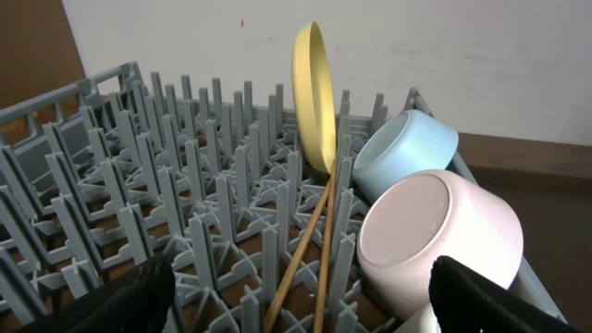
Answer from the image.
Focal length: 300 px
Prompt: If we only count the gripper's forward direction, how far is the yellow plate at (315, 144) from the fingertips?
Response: About 22.4 cm

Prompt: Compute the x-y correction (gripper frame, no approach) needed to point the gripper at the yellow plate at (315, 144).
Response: 1.9 cm right; 4.6 cm down

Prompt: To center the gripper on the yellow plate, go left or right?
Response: Right

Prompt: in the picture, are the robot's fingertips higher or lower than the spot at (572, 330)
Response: Higher

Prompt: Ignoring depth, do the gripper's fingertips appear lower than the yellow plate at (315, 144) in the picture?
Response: Yes

